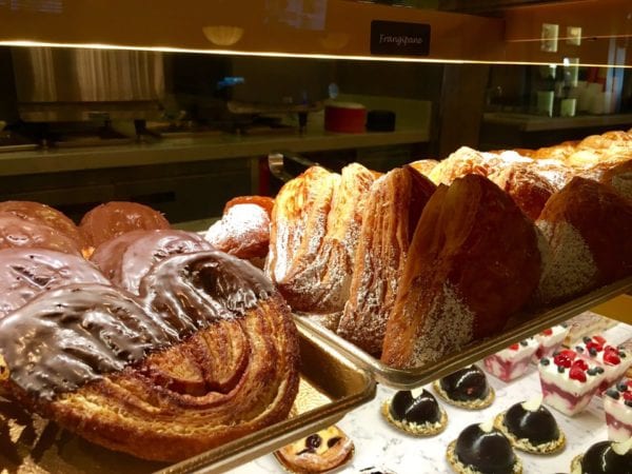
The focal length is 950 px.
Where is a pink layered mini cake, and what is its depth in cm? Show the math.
Location: (569, 381)
Edges: (542, 357), (589, 401)
Span in the image = √((589 - 542)² + (401 - 357)²) = 64 px
True span ≈ 6.0 cm
Depth = focal length · true span / span in the image = 950 · 6.0 / 64 = 89.1 cm
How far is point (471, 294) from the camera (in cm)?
49.2
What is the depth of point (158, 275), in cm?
42.4
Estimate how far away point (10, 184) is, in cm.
122.1
